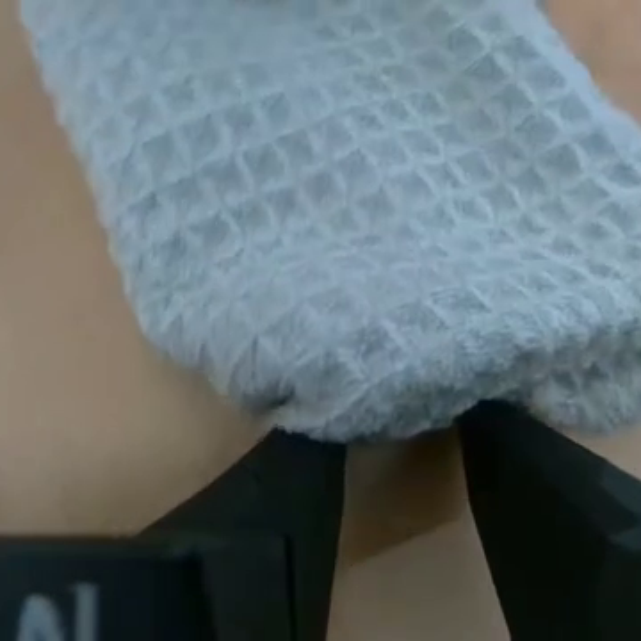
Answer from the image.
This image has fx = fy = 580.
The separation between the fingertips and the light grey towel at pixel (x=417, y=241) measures 1.3in.
